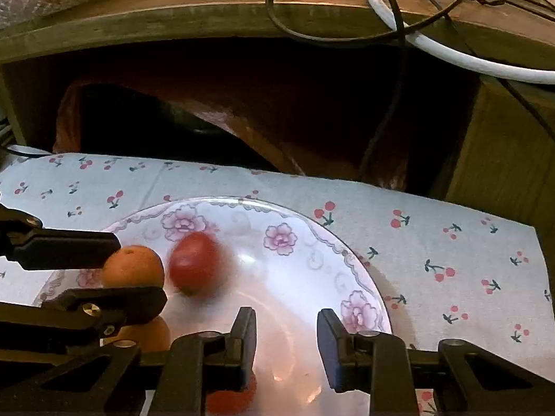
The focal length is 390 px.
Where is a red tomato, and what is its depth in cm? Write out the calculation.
Position in the image: (194, 256)
Edges: (195, 296), (197, 231)
Size in the image = √((197 − 195)² + (296 − 231)²) = 65 px
True size ≈ 3.4 cm
Distance = focal length × true size / size in the image = 390 × 3.4 / 65 = 20.4 cm
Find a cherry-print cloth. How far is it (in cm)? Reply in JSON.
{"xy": [440, 252], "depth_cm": 22.1}
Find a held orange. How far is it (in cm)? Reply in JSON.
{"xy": [133, 266], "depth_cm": 16.2}
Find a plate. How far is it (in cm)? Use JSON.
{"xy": [335, 267], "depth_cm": 18.9}
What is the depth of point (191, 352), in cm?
8.7
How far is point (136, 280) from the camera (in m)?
0.161
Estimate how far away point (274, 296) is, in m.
0.200
